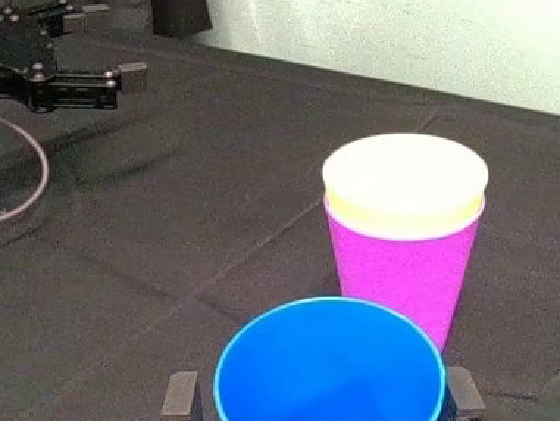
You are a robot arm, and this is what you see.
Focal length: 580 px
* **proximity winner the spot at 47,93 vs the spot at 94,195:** The spot at 47,93
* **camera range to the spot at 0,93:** 369 millimeters
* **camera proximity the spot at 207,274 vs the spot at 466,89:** The spot at 207,274
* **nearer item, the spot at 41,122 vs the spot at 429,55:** The spot at 41,122
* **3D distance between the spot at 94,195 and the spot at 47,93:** 90 millimeters
